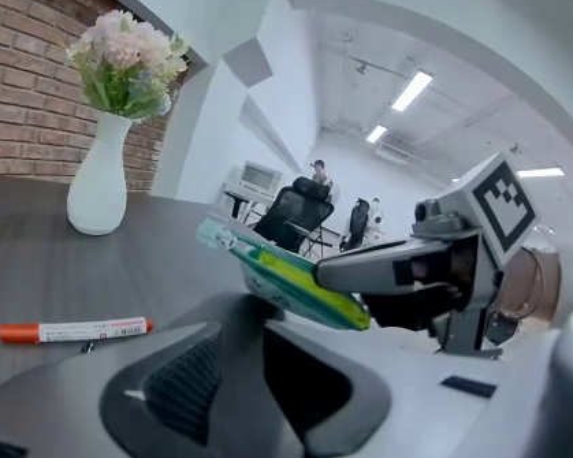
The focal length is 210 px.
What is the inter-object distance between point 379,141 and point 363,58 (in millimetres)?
2515

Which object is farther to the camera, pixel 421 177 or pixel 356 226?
pixel 421 177

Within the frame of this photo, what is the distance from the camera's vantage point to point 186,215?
53.9 cm

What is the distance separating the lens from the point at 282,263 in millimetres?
179

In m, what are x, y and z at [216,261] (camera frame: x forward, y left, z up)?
(0.375, 0.131, -0.064)

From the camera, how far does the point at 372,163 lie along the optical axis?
4788mm

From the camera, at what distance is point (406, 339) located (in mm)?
392

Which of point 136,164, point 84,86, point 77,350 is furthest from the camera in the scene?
point 136,164

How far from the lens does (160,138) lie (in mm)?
939

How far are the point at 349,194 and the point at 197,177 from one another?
427.3 centimetres

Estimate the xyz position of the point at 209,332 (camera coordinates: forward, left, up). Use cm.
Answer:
(8.5, 3.4, -4.9)

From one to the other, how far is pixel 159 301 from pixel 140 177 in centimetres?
100.4

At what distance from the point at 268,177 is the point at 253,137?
1.864 feet

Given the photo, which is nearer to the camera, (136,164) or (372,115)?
(136,164)

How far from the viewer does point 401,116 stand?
3.60m

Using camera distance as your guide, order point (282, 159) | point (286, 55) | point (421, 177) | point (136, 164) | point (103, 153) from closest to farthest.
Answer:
point (103, 153), point (136, 164), point (286, 55), point (282, 159), point (421, 177)

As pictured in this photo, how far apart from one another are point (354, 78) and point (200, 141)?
324.0 cm

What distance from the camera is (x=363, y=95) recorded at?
3386mm

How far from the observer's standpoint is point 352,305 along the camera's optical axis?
7.07 inches

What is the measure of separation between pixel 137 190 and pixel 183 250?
2.864 ft

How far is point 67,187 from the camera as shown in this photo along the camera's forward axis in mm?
333

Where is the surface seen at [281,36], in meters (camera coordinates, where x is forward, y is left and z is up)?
(1.033, -0.027, 1.218)

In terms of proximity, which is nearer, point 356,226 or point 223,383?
point 223,383
